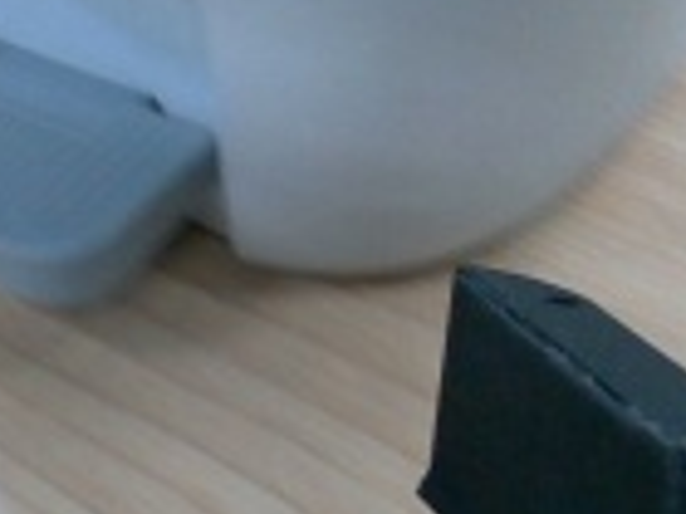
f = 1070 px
Input: What's the z-distance of point (296, 403) from the camera? [centimetres] Tell me briefly.
Output: The distance between the lens and point (296, 403) is 17.4 cm.
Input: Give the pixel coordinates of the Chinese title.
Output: I can't see the Chinese title here.
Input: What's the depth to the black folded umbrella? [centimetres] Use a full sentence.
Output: I can't find the black folded umbrella in this picture.
Input: Locate the flat grey foot pedal with one point.
Output: (12, 159)
